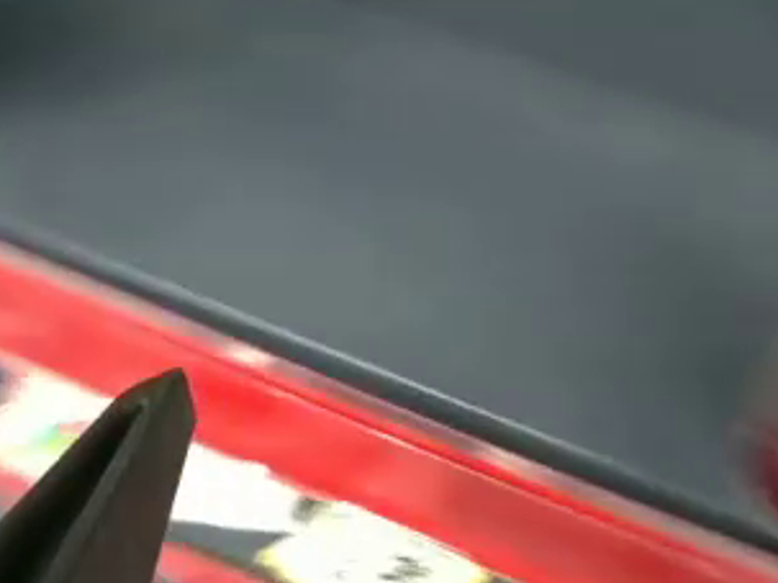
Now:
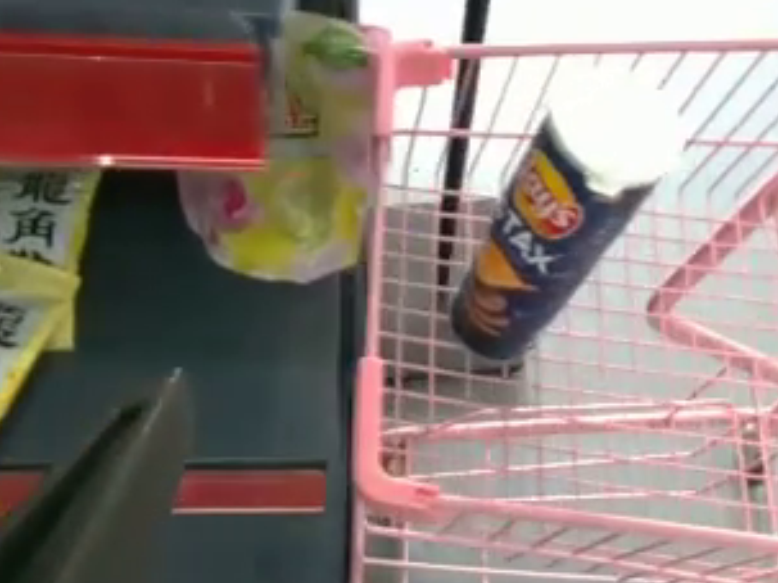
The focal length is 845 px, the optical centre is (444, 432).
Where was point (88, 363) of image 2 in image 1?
hidden
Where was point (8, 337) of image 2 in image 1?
hidden
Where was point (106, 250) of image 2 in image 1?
hidden
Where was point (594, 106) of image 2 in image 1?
out of view
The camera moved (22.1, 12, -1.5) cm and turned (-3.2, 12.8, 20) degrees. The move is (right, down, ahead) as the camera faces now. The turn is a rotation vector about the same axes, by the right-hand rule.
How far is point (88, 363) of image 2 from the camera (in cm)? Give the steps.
Same point in image 1: hidden, so can't triangulate
Estimated depth ~ 65.3 cm
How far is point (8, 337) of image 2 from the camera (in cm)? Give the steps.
Same point in image 1: hidden, so can't triangulate
Estimated depth ~ 63.1 cm
